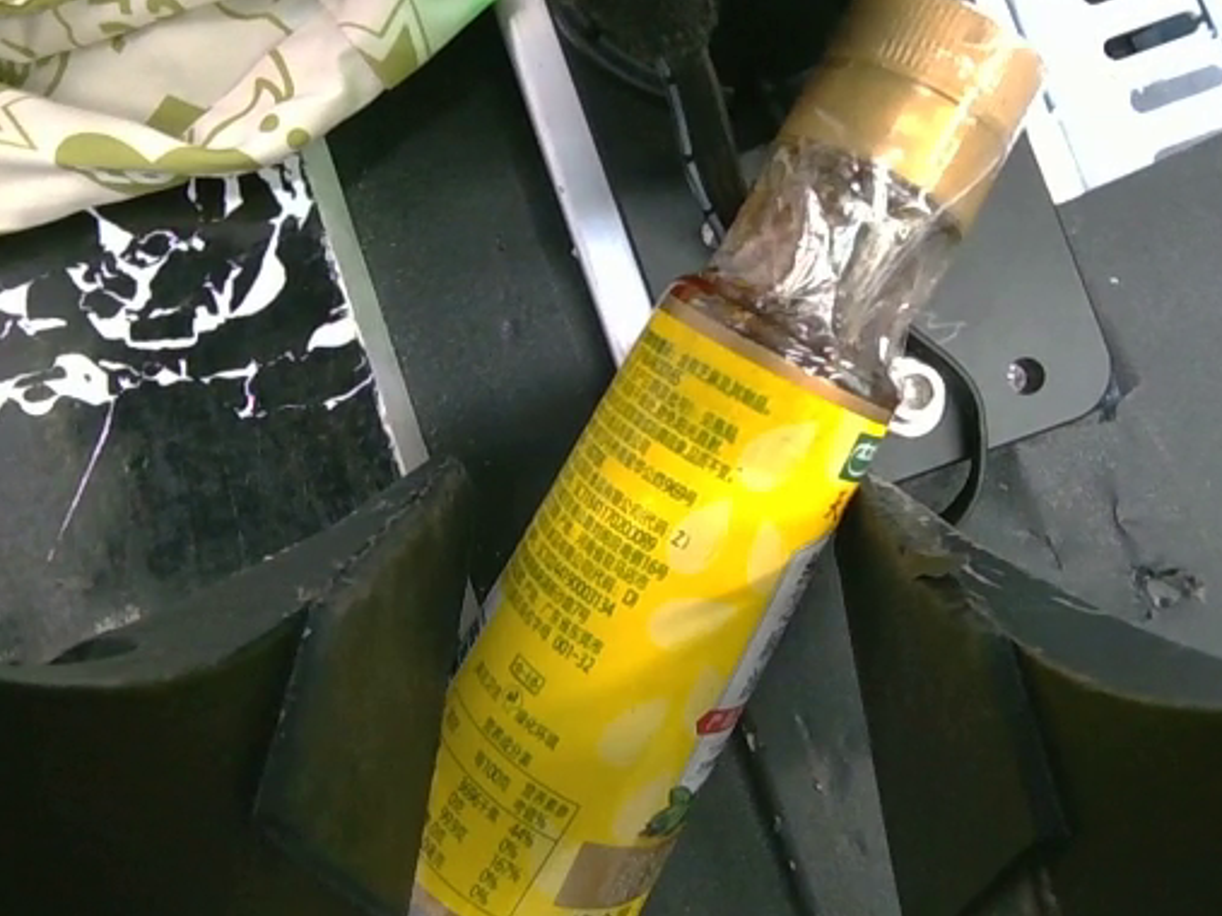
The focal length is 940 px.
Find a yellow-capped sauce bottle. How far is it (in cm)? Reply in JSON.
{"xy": [647, 596], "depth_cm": 11.5}
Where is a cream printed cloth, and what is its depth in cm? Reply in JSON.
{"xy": [143, 6], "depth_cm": 16.7}
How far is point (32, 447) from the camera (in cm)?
17.6
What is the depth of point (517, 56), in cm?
17.3
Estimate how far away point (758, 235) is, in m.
0.119
